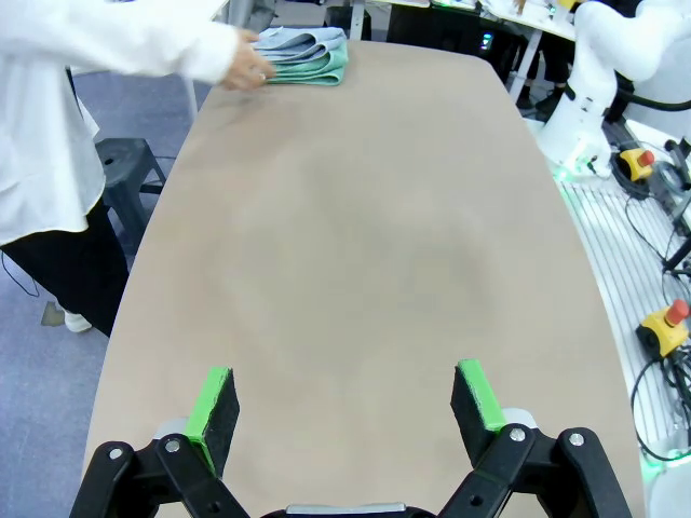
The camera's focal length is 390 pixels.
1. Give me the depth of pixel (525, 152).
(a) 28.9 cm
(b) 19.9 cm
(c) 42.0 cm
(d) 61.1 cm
(d)
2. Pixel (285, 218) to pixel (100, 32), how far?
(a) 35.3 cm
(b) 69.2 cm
(a)
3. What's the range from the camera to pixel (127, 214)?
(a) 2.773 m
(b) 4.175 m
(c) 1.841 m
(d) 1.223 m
(d)
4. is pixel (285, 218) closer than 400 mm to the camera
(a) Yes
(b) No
(b)
